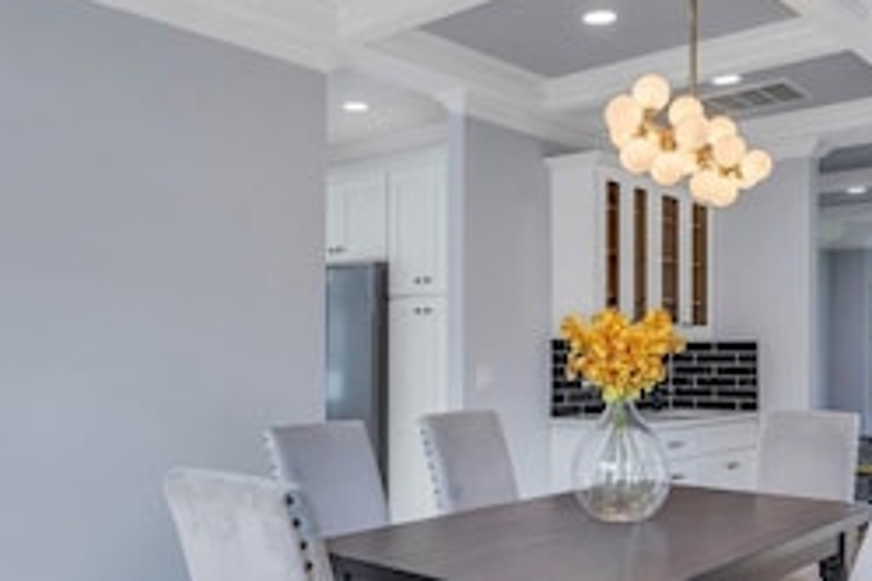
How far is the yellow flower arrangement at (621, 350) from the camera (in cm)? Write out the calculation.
Edges: (560, 338), (683, 338)
Physical size ~ 33.2 cm
Apparent size = 683 - 560 = 123 px
Focal length ~ 950 px
Depth = focal length * physical size / apparent size = 950 * 33.2 / 123 = 256.4 cm
